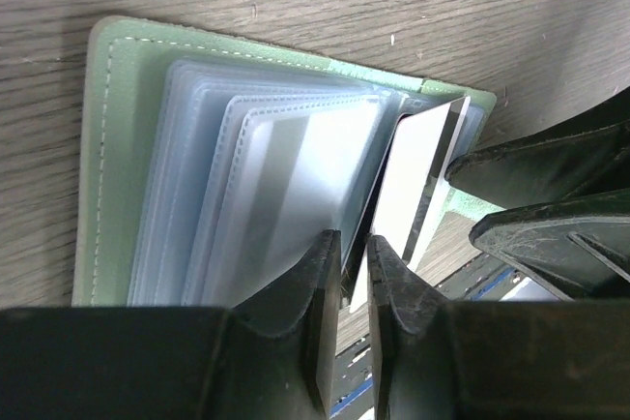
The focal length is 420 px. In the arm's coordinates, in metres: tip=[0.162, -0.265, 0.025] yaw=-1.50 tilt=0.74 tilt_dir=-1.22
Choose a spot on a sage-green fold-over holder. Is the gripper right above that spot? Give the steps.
Sage-green fold-over holder: pixel (134, 46)
Where the gripper would land: (340, 231)
Offset right in the picture ~ -0.047 m
Offset up in the picture ~ 0.078 m
Picture right, in the arm's axes = (cos(yaw), sin(yaw)) = (cos(-1.50), sin(-1.50)) = (0.071, -0.997)
Picture up, in the arm's axes = (-sin(yaw), cos(yaw)) = (0.997, 0.071)
Move = offset right * picture right + offset up * picture up = -0.047 * (0.071, -0.997) + 0.078 * (0.997, 0.071) = (0.074, 0.052) m
Target = tip + move = (0.162, -0.265) + (0.074, 0.052) = (0.236, -0.213) m
Distance to move = sqrt(0.074**2 + 0.052**2) = 0.090 m
Lined up (within 0.02 m)? 0.090 >= 0.02, so no
